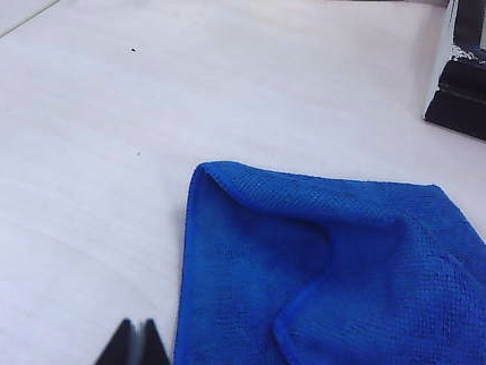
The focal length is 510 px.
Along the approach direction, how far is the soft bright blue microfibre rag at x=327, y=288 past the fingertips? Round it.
11cm.
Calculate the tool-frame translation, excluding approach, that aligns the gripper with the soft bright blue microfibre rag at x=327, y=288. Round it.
Right: 8cm, down: 11cm.
